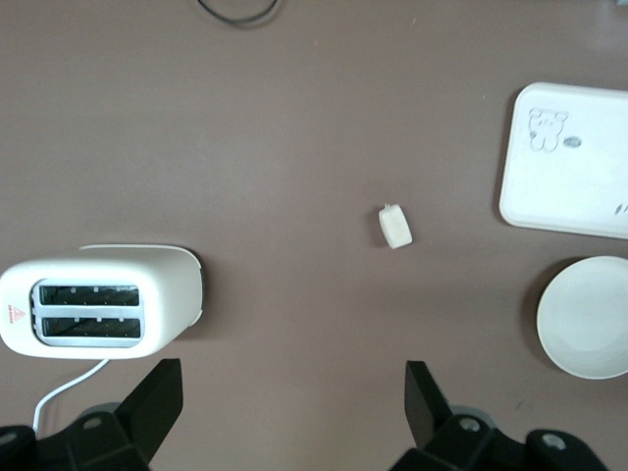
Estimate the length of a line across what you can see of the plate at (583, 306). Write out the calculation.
Physical size ≈ 19.2 cm
Edges: (582, 260), (582, 377)
Size in the image = 377 − 260 = 117 px
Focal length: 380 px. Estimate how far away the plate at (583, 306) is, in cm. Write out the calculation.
Distance = focal length × physical size ÷ size in the image = 380 × 19.2 ÷ 117 = 62.4 cm
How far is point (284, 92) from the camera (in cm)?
60.0
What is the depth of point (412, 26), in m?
0.586
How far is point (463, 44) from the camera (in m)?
0.587
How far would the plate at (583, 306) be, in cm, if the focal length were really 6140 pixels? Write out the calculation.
Distance = focal length × physical size ÷ size in the image = 6140 × 19.2 ÷ 117 = 1007.6 cm
